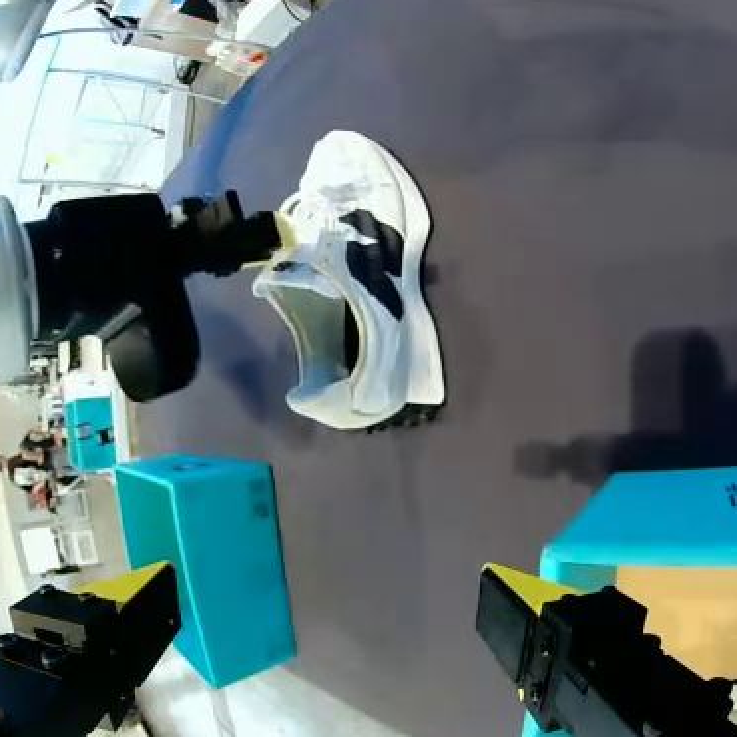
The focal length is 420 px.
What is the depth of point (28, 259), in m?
0.144
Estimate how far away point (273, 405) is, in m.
0.534
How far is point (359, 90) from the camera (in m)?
0.373
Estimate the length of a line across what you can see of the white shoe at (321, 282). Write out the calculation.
Real size: about 14.0 cm
Edge pixels: (253, 289), (420, 274)
Apparent size = sqrt((420 - 253)^2 + (289 - 274)^2) = 168 px
